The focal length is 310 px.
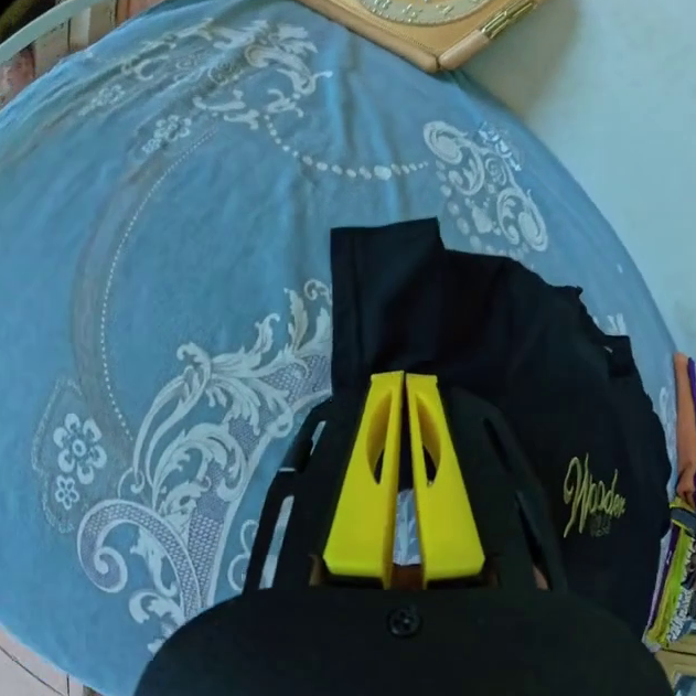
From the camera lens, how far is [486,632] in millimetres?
36

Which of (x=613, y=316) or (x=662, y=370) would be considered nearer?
(x=613, y=316)

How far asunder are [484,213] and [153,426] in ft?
1.79

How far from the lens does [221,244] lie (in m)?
0.30

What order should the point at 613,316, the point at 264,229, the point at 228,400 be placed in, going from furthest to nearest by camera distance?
the point at 613,316
the point at 264,229
the point at 228,400

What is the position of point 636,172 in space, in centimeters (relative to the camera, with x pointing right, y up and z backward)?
(82.5, 57.9, -58.3)

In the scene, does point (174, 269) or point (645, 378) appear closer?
point (174, 269)

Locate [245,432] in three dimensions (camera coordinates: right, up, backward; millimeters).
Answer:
(-91, -71, -259)

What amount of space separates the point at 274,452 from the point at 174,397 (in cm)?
9.9

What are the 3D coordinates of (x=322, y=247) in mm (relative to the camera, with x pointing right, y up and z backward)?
(-30, 111, -340)

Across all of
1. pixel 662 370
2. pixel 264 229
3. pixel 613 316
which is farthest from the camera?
pixel 662 370

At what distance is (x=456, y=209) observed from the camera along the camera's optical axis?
0.44m

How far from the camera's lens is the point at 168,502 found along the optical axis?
21.8 centimetres

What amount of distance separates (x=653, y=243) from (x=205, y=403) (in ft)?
4.28

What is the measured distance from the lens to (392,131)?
1.447ft

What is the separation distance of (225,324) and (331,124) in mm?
335

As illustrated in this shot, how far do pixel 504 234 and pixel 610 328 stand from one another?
0.39 m

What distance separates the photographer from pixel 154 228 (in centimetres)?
27.7

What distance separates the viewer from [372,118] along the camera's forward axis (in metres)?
0.43

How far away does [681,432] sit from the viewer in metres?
0.67

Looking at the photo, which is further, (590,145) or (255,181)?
(590,145)

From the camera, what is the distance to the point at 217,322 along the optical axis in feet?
0.91

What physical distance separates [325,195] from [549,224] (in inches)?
19.99
